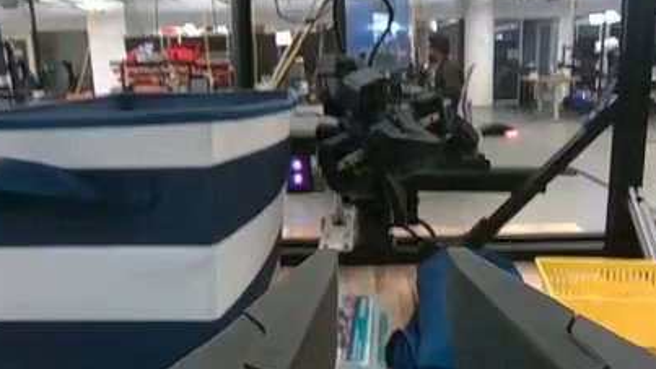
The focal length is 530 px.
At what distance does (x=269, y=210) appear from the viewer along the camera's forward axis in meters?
0.550

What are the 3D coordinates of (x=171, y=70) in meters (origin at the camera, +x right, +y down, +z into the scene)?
(-1.398, -1.023, 4.756)

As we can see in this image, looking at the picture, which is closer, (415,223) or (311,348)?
(311,348)

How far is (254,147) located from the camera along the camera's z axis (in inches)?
17.86

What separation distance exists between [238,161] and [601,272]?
445 mm

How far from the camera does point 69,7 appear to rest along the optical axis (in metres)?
4.870

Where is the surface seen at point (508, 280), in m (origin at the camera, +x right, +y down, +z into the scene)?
(0.030, 0.016, 0.087)

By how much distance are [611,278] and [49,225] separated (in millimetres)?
580

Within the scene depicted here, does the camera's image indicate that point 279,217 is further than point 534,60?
No

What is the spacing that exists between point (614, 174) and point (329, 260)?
29.61 inches

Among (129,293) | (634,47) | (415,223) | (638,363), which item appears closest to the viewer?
(638,363)

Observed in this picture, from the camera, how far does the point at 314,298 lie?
0.267ft

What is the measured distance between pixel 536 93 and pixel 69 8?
4344 mm

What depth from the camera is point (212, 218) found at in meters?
0.405

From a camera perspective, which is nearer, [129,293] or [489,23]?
[129,293]

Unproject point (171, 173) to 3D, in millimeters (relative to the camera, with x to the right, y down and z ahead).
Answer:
(-115, -9, 392)

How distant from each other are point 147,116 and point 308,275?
321mm

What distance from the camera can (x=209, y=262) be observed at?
41.5 cm

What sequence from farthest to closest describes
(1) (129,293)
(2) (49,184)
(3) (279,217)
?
(3) (279,217) → (1) (129,293) → (2) (49,184)

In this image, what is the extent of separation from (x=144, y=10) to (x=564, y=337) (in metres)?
5.350

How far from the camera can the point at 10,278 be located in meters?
0.429

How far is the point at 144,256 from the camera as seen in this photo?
0.415 meters

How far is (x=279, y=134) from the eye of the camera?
0.517m
